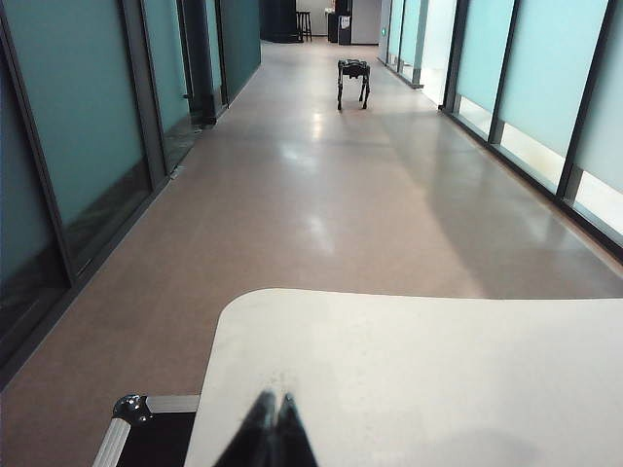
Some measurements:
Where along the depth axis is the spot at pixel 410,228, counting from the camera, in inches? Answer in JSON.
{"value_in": 86.4}
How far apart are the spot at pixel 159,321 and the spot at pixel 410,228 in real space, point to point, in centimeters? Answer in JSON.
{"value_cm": 125.0}
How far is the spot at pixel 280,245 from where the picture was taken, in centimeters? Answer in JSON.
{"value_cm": 202.3}
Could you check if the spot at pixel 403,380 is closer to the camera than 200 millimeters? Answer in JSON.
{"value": false}
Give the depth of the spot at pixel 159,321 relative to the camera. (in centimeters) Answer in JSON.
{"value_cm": 152.9}
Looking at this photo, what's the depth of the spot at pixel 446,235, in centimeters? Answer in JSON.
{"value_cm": 212.6}
